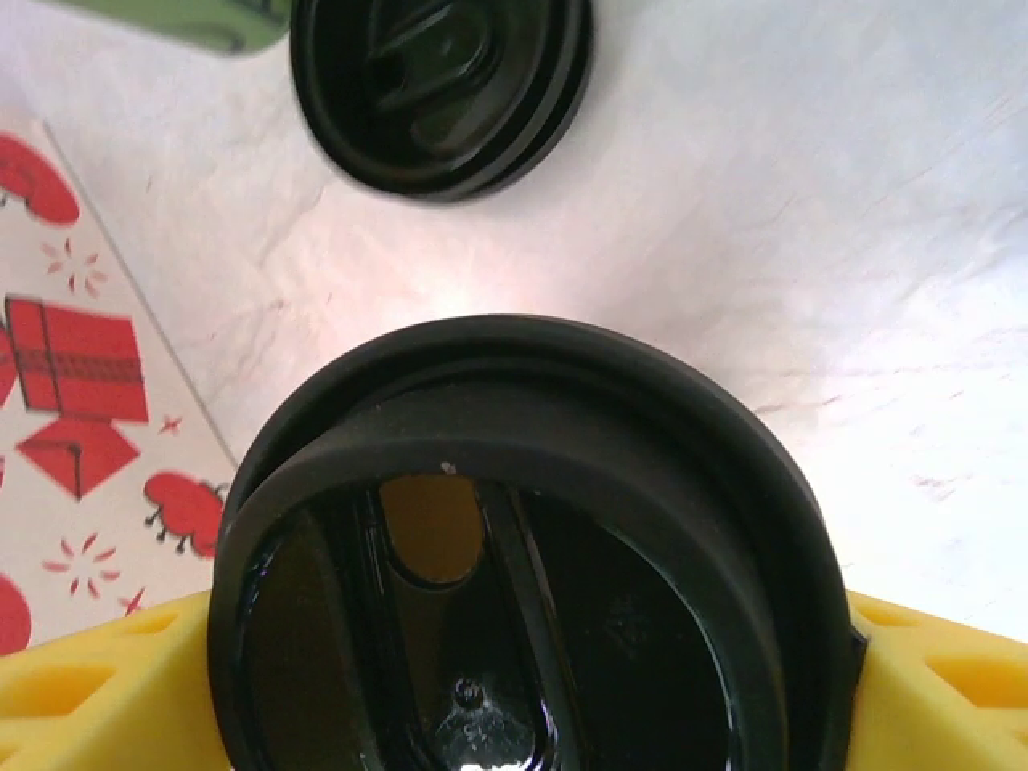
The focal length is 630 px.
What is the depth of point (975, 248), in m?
0.17
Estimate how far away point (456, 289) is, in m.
0.22
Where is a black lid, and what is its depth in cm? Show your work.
Location: (434, 100)
Opposite edges: (299, 100), (579, 100)
Size in the image = 579 - 299 = 280 px
True size ≈ 8.3 cm
Distance from the camera = focal length * true size / size in the image = 630 * 8.3 / 280 = 18.7 cm
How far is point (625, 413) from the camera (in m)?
0.07
